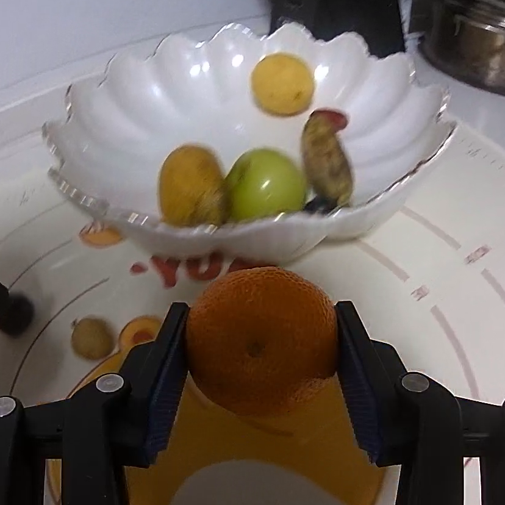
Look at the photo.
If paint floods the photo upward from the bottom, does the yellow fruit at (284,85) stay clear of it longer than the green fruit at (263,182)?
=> Yes.
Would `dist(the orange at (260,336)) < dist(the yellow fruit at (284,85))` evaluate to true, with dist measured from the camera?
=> Yes.
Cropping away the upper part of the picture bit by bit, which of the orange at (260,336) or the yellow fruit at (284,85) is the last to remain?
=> The orange.
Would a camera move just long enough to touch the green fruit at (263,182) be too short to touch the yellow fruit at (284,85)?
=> Yes.
